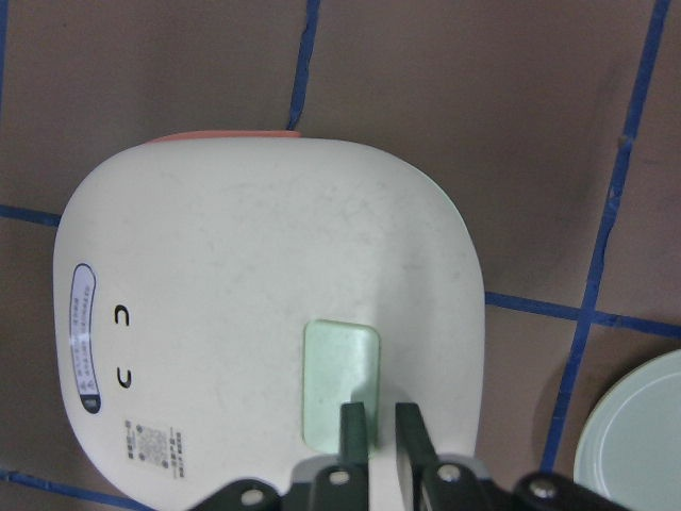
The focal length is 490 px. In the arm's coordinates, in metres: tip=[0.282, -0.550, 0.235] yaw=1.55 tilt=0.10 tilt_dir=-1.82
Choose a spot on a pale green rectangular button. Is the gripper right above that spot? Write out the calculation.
Pale green rectangular button: pixel (341, 374)
Going straight down, the gripper lands at: (382, 395)
Error right in the picture ≈ -0.016 m
Error up in the picture ≈ 0.010 m
Picture right, in the arm's axes = (cos(yaw), sin(yaw)) = (cos(1.55), sin(1.55)) = (0.021, 1.000)
Picture up, in the arm's axes = (-sin(yaw), cos(yaw)) = (-1.000, 0.021)
Move = error right × picture right + error up × picture up = -0.016 × (0.021, 1.000) + 0.010 × (-1.000, 0.021) = (-0.010, -0.016) m
Goal = tip + move = (0.282, -0.550) + (-0.010, -0.016) = (0.272, -0.566) m
Distance to move = √((-0.010)² + (-0.016)²) = 0.019 m
Lined up (within 0.02 m)? 0.019 < 0.02, so yes
